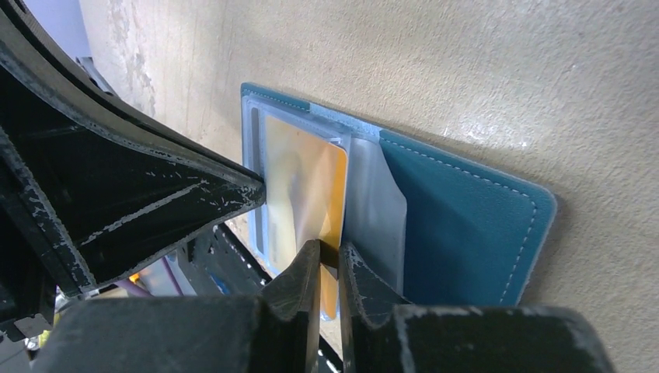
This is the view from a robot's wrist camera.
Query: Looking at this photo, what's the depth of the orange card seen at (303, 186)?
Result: It's 15 cm away.
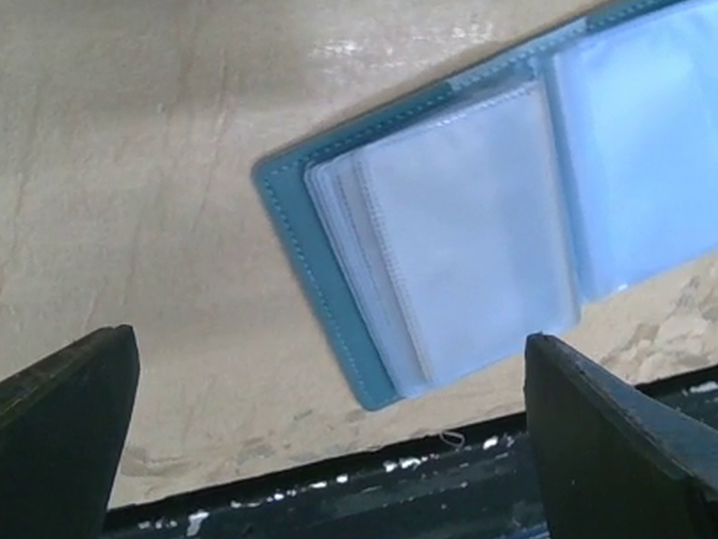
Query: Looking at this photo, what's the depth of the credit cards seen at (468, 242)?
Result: It's 22 cm away.
